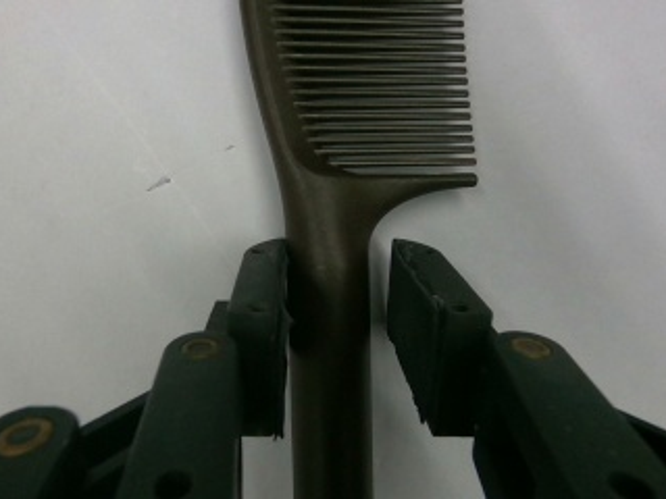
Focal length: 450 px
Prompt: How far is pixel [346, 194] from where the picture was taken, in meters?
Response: 0.087 meters

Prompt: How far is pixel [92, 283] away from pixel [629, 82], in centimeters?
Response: 14.0 centimeters

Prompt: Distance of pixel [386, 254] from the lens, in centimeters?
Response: 9.7 centimeters

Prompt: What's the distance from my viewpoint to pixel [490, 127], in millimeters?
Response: 113 millimeters

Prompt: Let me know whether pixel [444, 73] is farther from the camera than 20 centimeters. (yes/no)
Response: no

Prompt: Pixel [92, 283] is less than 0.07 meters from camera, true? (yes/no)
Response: no

